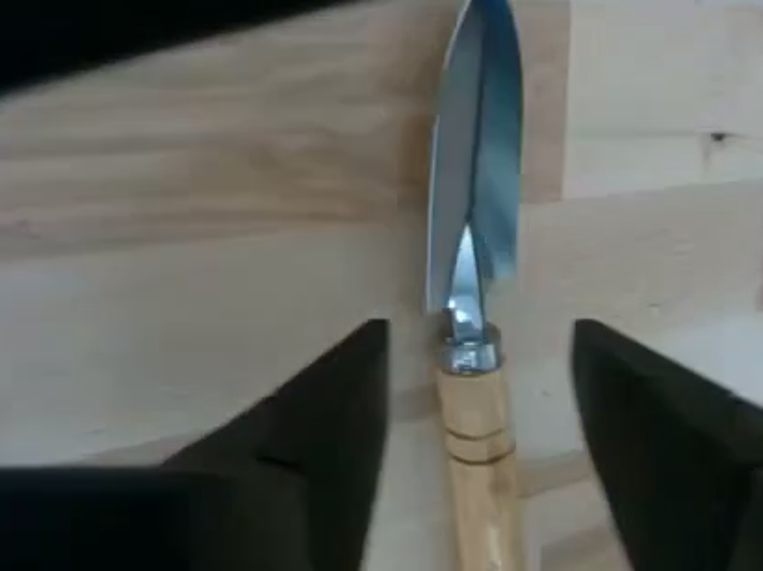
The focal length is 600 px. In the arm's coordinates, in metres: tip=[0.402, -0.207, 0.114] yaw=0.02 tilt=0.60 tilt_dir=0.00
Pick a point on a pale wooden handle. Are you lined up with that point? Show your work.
Pale wooden handle: pixel (478, 471)
Going straight down, the gripper lands at: (367, 271)
Gap right in the picture ≈ 0.016 m
Gap up in the picture ≈ -0.050 m
Picture right, in the arm's axes = (cos(yaw), sin(yaw)) = (cos(0.02), sin(0.02)) = (1.000, 0.020)
Picture up, in the arm's axes = (-sin(yaw), cos(yaw)) = (-0.020, 1.000)
Move = gap right · picture right + gap up · picture up = 0.016 · (1.000, 0.020) + (-0.050) · (-0.020, 1.000) = (0.017, -0.050) m
New position = tip + move = (0.402, -0.207) + (0.017, -0.050) = (0.419, -0.257) m
Length of the move = √(0.017² + (-0.050)²) = 0.053 m
Lined up (within 0.02 m)? 0.053 ≥ 0.02, so no
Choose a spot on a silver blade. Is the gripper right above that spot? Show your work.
Silver blade: pixel (474, 186)
Going straight down, the gripper lands at: (367, 271)
Gap right in the picture ≈ 0.016 m
Gap up in the picture ≈ 0.023 m
Picture right, in the arm's axes = (cos(yaw), sin(yaw)) = (cos(0.02), sin(0.02)) = (1.000, 0.020)
Picture up, in the arm's axes = (-sin(yaw), cos(yaw)) = (-0.020, 1.000)
Move = gap right · picture right + gap up · picture up = 0.016 · (1.000, 0.020) + 0.023 · (-0.020, 1.000) = (0.016, 0.023) m
New position = tip + move = (0.402, -0.207) + (0.016, 0.023) = (0.418, -0.184) m
Length of the move = √(0.016² + 0.023²) = 0.028 m
Lined up (within 0.02 m)? 0.028 ≥ 0.02, so no
